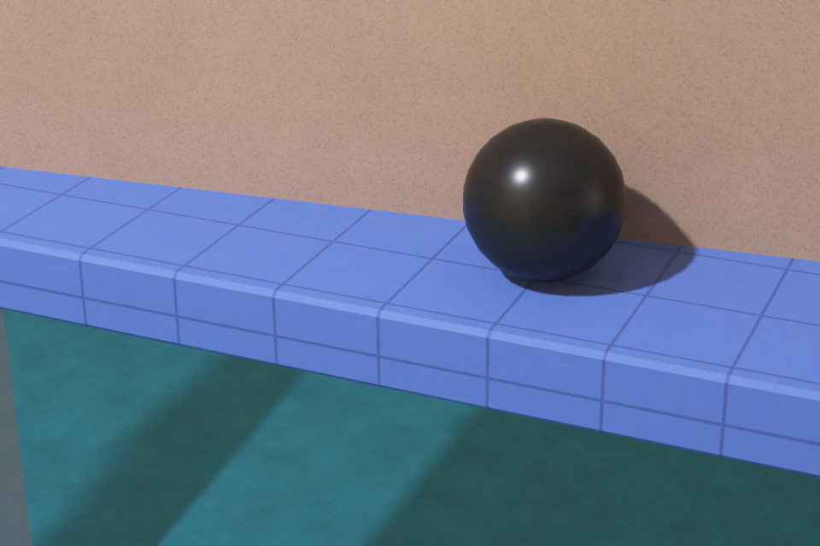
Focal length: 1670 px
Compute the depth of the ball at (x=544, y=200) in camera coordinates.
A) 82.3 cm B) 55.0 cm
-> B
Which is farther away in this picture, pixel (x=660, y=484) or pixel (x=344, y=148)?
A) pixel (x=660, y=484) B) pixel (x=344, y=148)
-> A
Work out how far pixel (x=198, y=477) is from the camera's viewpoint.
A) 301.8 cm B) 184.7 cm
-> B
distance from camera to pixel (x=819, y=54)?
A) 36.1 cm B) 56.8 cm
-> B
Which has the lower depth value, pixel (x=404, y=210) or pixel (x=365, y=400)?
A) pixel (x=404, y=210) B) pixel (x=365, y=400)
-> A
